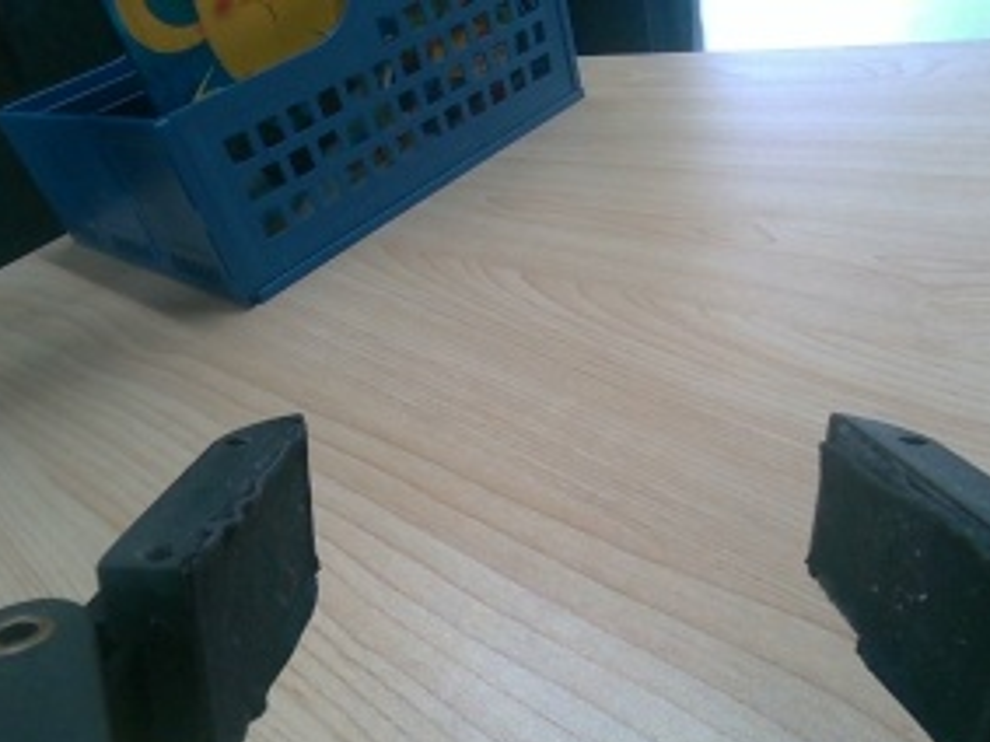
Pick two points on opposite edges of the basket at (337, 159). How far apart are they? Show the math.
Physical size: about 34.3 cm
Edge pixels: (57, 214), (580, 83)
Size in the image = sqrt((580 - 57)^2 + (214 - 83)^2) = 539 px
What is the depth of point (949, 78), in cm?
36.0
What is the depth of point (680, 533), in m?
0.189
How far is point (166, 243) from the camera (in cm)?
38.8
